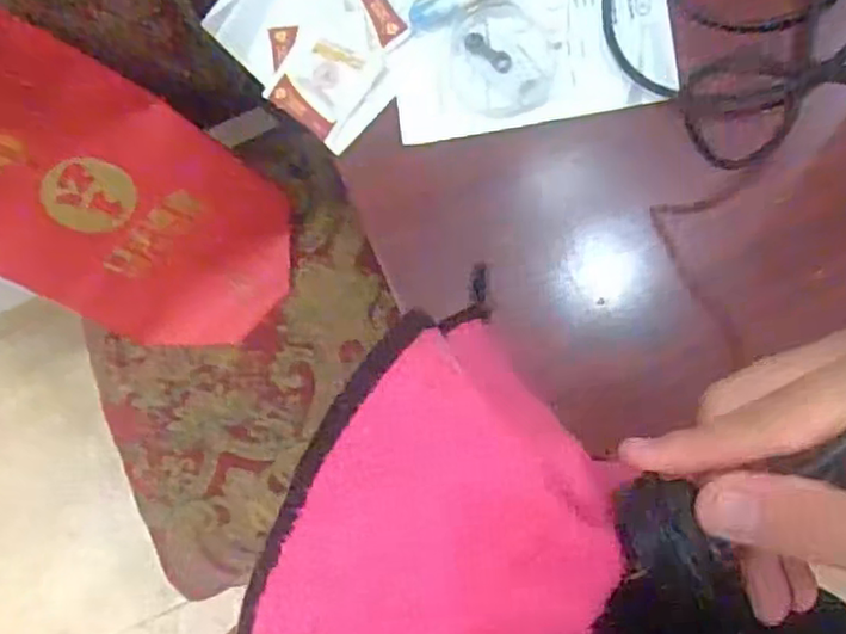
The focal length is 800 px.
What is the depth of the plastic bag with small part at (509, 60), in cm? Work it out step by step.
Edges: (501, 1), (501, 119)
Real size: about 9.2 cm
Size in pixels = 119 - 1 = 118 px
Depth = focal length * real size / size in pixels = 800 * 9.2 / 118 = 62.4 cm
